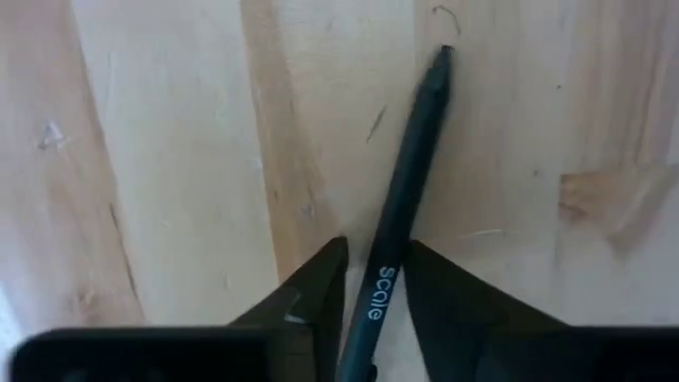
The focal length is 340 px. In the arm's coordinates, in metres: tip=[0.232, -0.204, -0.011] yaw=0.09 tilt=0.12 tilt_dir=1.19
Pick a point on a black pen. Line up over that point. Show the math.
Black pen: pixel (402, 213)
Where the gripper would land: (374, 254)
Gap right in the picture ≈ 0.007 m
Gap up in the picture ≈ 0.016 m
Picture right, in the arm's axes = (cos(yaw), sin(yaw)) = (cos(0.09), sin(0.09)) = (0.996, 0.090)
Picture up, in the arm's axes = (-sin(yaw), cos(yaw)) = (-0.090, 0.996)
Move = gap right × picture right + gap up × picture up = 0.007 × (0.996, 0.090) + 0.016 × (-0.090, 0.996) = (0.006, 0.017) m
Goal = tip + move = (0.232, -0.204) + (0.006, 0.017) = (0.238, -0.187) m
Distance to move = √(0.006² + 0.017²) = 0.018 m
Lined up to begin with (within 0.02 m)? 0.018 < 0.02, so yes
